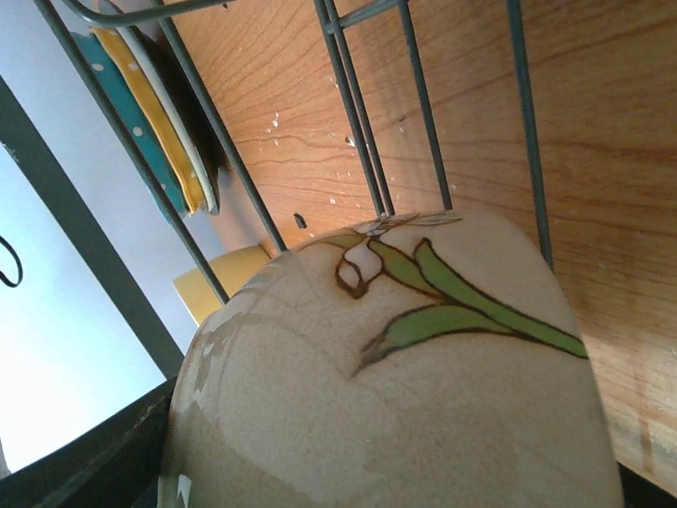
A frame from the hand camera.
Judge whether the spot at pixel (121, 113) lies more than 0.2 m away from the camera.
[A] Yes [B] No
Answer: [A]
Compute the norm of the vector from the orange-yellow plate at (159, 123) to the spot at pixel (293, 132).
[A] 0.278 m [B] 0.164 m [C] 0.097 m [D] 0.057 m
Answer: [B]
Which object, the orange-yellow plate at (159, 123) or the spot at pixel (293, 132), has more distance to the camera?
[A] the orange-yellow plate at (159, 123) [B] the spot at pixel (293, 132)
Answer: [A]
